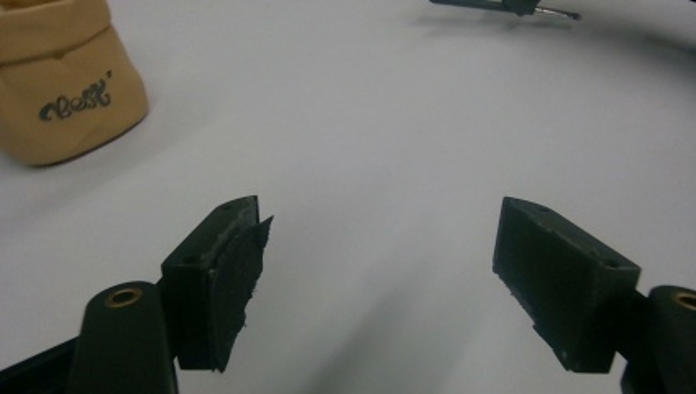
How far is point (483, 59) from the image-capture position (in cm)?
30.0

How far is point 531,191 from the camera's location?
216 mm

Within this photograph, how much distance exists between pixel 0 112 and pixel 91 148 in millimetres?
41

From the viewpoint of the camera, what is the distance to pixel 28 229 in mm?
174

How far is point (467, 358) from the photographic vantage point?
0.508ft

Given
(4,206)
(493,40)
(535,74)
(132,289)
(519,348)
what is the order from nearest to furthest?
(132,289)
(519,348)
(4,206)
(535,74)
(493,40)

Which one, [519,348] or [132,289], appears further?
[519,348]

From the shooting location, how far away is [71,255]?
0.550 feet

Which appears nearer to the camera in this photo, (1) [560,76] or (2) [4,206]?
(2) [4,206]

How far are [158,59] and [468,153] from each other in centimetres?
23.3

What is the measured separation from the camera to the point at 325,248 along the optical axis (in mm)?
181

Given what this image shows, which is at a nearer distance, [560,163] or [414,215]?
[414,215]

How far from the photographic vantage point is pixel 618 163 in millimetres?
237

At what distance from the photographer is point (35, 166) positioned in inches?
7.71

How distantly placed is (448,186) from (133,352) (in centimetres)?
18.8

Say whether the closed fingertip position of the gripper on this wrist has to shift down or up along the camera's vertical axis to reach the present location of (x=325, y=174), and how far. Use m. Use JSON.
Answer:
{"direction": "up", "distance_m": 0.021}

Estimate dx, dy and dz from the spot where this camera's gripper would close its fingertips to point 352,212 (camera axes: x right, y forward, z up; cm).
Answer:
(-0.7, 8.2, -0.1)

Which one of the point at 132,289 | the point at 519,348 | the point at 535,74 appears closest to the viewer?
the point at 132,289

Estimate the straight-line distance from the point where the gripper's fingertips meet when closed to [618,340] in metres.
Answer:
0.07

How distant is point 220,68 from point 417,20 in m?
0.19

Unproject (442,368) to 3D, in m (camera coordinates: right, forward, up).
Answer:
(0.040, 0.151, -0.073)

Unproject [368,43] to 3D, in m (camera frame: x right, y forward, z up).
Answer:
(0.017, 0.300, 0.130)

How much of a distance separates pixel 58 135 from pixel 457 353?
0.22 m

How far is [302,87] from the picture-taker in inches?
10.12

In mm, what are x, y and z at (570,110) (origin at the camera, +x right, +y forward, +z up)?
(168, 268, 65)

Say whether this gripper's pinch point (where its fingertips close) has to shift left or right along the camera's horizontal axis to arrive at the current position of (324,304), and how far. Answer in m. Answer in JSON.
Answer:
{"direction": "left", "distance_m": 0.021}

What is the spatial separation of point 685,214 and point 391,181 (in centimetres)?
17.9
